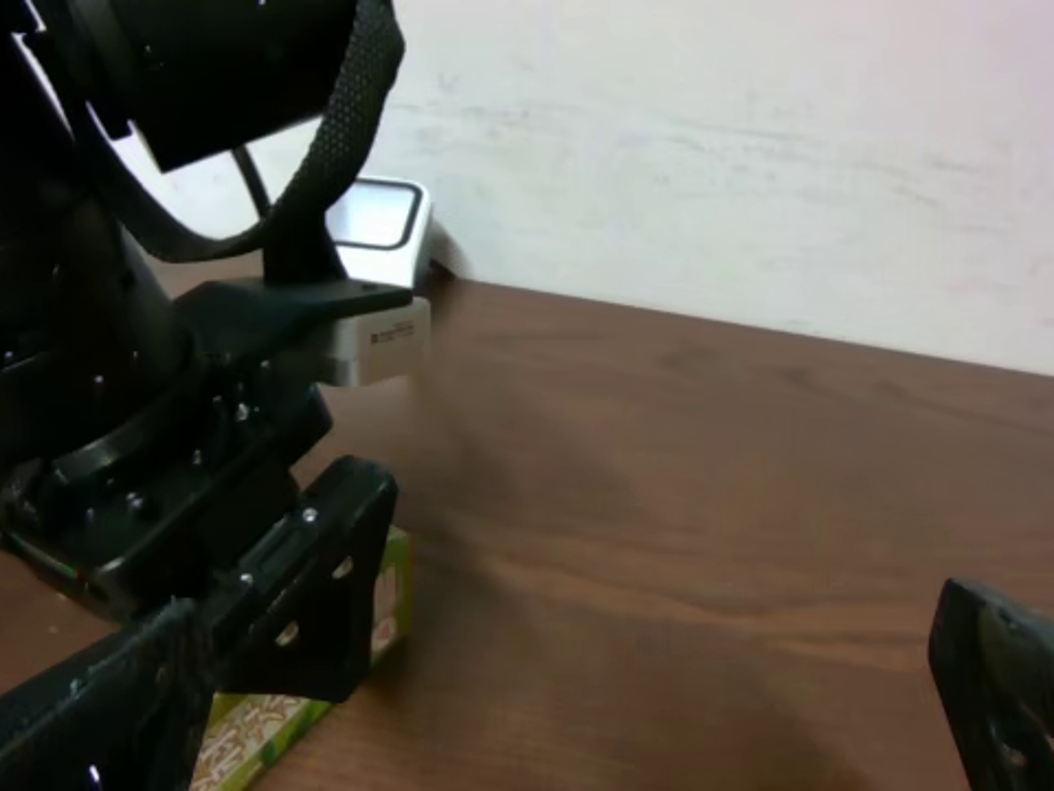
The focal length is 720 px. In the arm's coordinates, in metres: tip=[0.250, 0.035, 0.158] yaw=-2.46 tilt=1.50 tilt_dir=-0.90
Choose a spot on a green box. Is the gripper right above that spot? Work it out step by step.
Green box: at (260, 723)
Where the gripper would land: below the image
Gap right in the image ≈ -0.083 m
Gap up in the image ≈ 0.077 m
Image right, in the arm's axes = (cos(yaw), sin(yaw)) = (cos(-2.46), sin(-2.46)) = (-0.777, -0.630)
Image up, in the arm's axes = (-sin(yaw), cos(yaw)) = (0.630, -0.777)
Move = gap right × image right + gap up × image up = -0.083 × (-0.777, -0.630) + 0.077 × (0.630, -0.777) = (0.113, -0.008) m
Goal = tip + move = (0.250, 0.035) + (0.113, -0.008) = (0.363, 0.027) m
Length of the move = √(0.113² + (-0.008)²) = 0.113 m
Lined up (within 0.02 m)? 0.113 ≥ 0.02, so no
